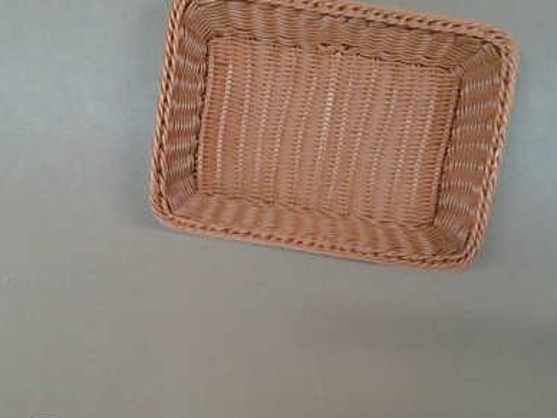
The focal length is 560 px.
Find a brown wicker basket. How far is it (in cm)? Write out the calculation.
Location: (329, 125)
Endpoints: (160, 98), (500, 154)
Span in pixels = sqrt((500 - 160)^2 + (154 - 98)^2) = 345 px
True span: about 34.2 cm
Distance from the camera = focal length * true span / span in pixels = 560 * 34.2 / 345 = 55.5 cm
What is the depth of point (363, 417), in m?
0.66
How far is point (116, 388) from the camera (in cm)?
66.0
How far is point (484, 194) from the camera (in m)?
0.56
